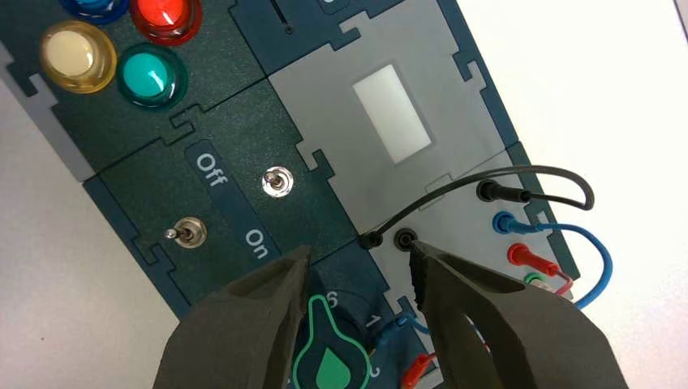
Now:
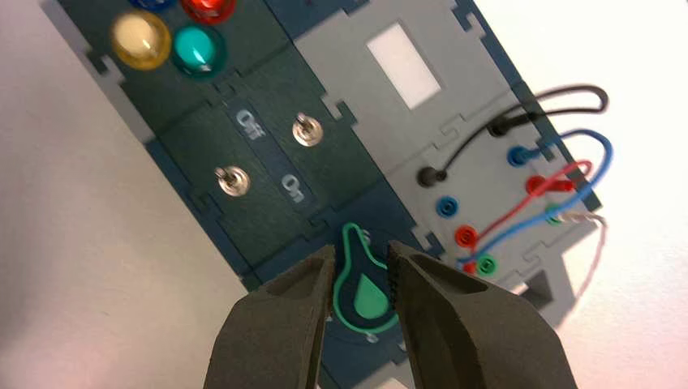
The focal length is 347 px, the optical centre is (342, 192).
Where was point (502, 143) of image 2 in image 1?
[489, 207]
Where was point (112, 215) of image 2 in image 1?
[51, 233]
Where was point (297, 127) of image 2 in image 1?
[265, 176]
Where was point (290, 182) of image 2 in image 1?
[254, 237]
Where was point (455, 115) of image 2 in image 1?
[443, 174]
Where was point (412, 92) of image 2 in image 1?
[398, 144]
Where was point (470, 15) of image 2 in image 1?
[472, 64]
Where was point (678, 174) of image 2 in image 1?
[653, 232]
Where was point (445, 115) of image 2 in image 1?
[432, 173]
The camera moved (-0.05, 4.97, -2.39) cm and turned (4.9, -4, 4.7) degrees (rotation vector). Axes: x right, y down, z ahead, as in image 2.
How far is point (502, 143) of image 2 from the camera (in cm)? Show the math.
In image 1: (489, 207)
Lens distortion: small
Without the rotation = (489, 207) rotated by (-4.9, 4, -4.7) degrees = (521, 224)
Parallax in y = 224 - 143 = 81 px
Pixels from centre = 224 - 192 = 32 px
Depth = (focal length * move down - pixels from centre * move ahead) / parallax = (347 * 4.97 - 32 * (-2.39)) / 81 = (1724.59 - (-76.48)) / 81 = 1801.07 / 81 = 22.2 cm
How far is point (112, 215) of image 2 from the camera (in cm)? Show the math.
In image 1: (51, 233)
Lens distortion: small
Without the rotation = (51, 233) rotated by (-4.9, 4, -4.7) degrees = (91, 282)
Parallax in y = 282 - 215 = 67 px
Pixels from centre = 282 - 192 = 90 px
Depth = (focal length * move down - pixels from centre * move ahead) / parallax = (347 * 4.97 - 90 * (-2.39)) / 67 = (1724.59 - (-215.1)) / 67 = 1939.69 / 67 = 29.0 cm
